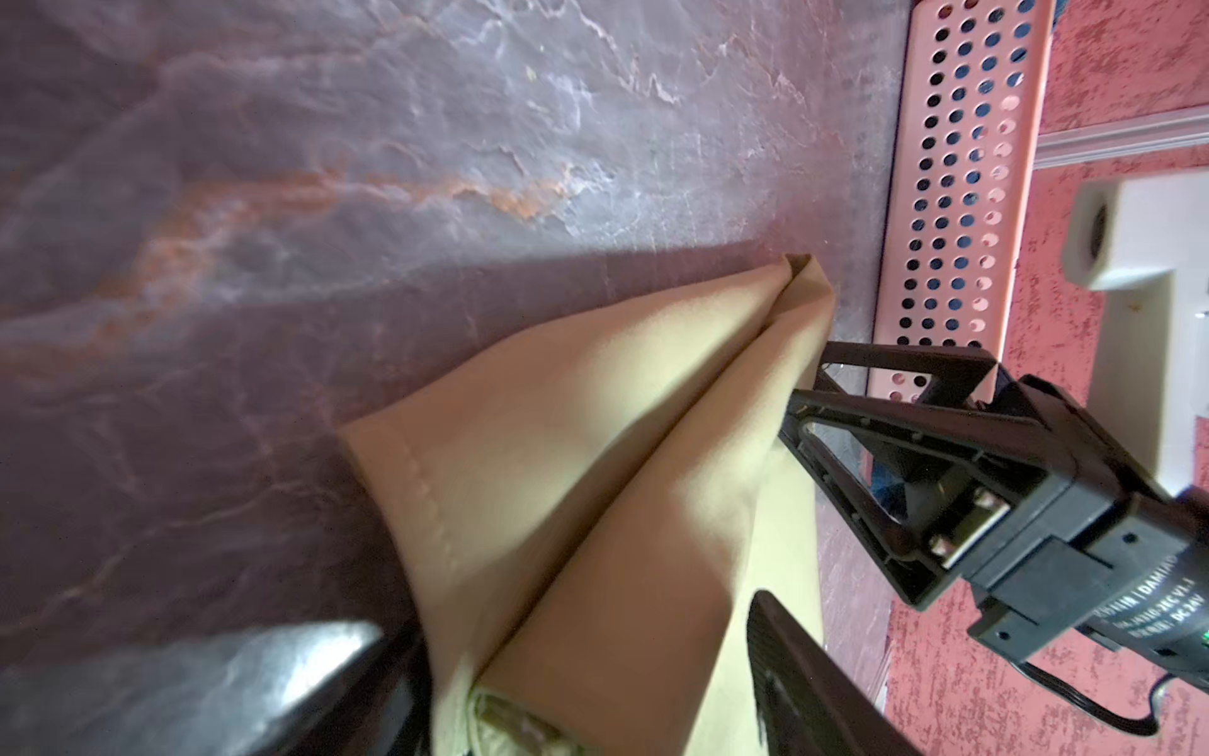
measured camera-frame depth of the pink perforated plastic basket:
0.314 meters
